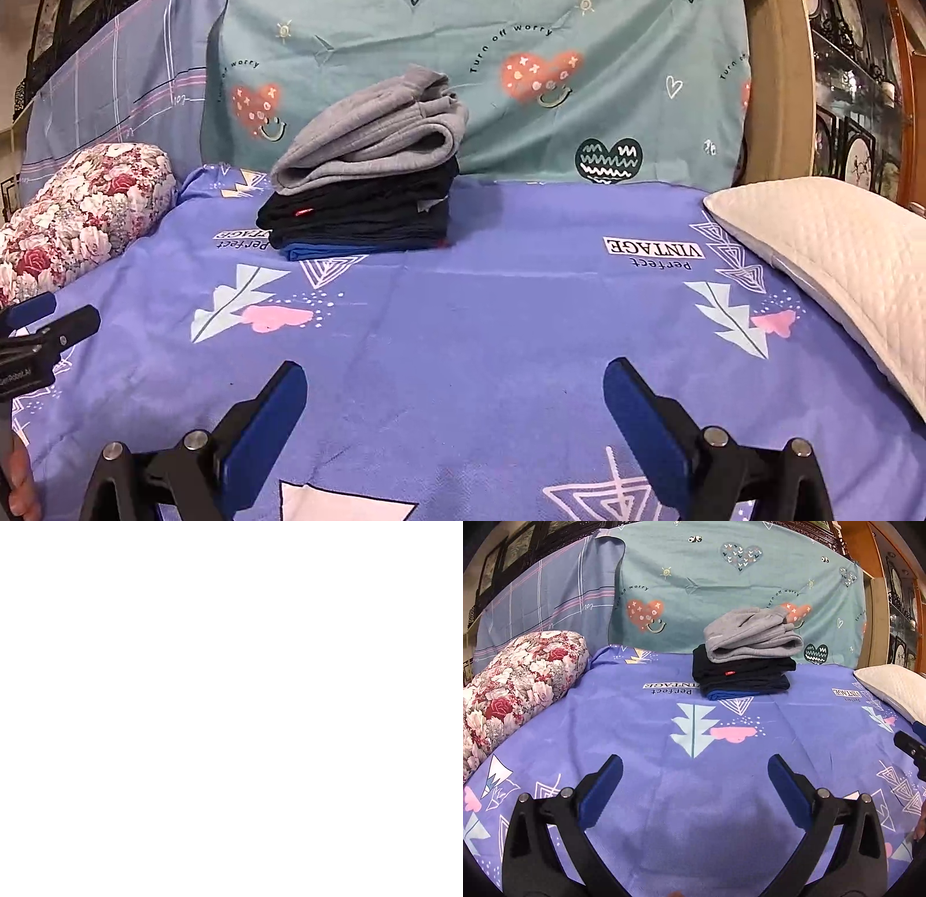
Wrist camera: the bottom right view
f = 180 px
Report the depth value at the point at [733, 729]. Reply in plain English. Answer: Around 33.5 centimeters.
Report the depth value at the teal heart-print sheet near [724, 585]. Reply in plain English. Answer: Around 53.1 centimeters.
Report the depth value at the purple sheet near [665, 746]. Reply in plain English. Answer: Around 29.2 centimeters.
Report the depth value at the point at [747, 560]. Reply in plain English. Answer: Around 48.0 centimeters.
